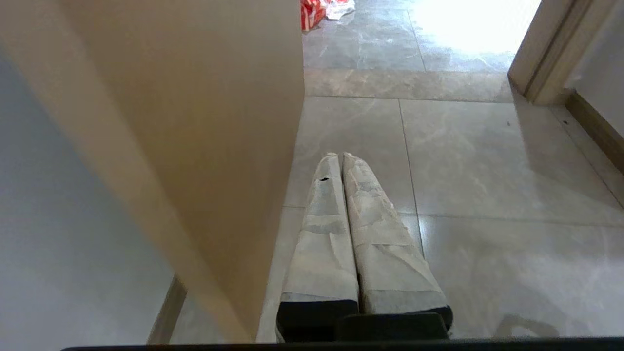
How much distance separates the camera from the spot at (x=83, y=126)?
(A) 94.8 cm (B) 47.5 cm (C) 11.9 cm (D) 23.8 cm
D
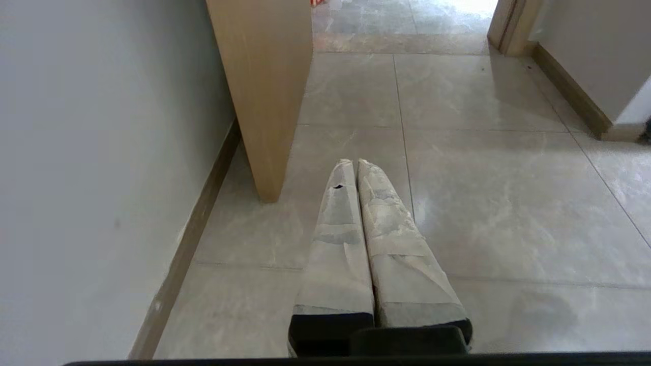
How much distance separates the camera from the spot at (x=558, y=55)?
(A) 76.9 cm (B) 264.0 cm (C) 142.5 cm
C
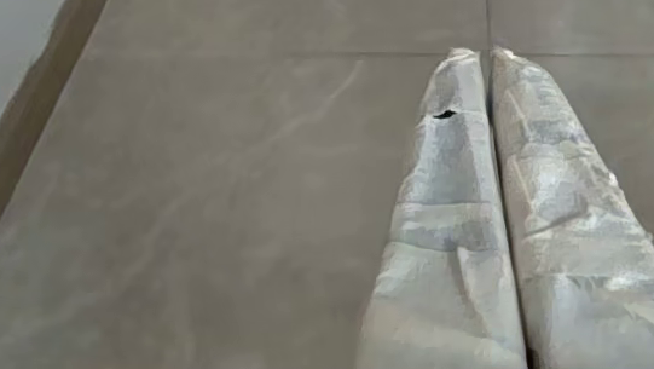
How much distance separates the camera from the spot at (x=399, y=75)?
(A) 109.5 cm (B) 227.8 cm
A
